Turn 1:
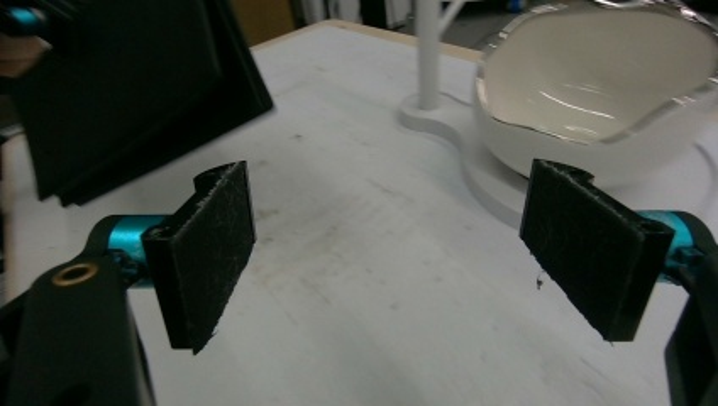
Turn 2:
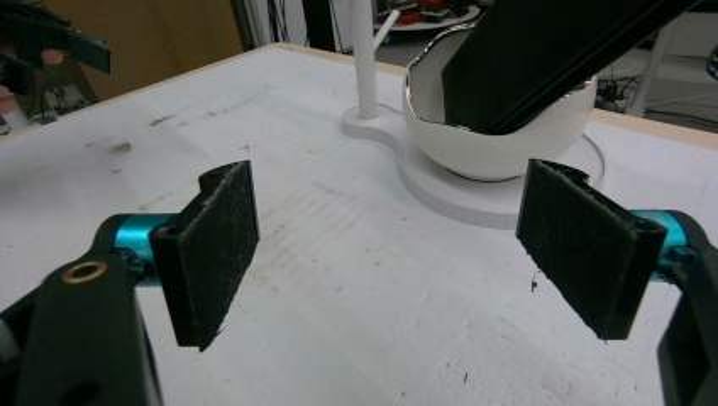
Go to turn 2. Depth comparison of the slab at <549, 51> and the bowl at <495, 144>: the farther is the bowl.
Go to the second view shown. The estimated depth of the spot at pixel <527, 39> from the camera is 212 mm.
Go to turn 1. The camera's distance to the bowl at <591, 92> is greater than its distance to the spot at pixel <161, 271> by 195 mm.
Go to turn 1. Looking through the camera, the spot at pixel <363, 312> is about 218 mm away.
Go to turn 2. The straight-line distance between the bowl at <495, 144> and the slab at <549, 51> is 62 mm.
